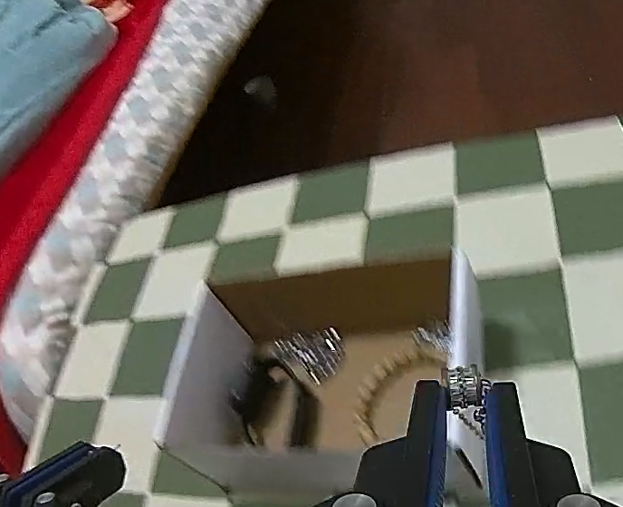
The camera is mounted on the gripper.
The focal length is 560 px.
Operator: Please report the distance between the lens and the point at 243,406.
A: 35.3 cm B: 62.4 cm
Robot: A
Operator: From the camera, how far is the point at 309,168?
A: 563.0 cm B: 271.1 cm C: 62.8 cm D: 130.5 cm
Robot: D
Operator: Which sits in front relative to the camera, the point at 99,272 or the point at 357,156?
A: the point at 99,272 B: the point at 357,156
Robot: A
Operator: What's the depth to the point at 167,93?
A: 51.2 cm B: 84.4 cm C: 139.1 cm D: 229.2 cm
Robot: B
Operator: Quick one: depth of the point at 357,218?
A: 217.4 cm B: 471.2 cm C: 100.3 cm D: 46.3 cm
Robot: D
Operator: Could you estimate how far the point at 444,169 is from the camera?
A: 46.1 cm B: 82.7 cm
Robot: A
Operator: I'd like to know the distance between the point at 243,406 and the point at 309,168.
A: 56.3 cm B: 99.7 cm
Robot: B
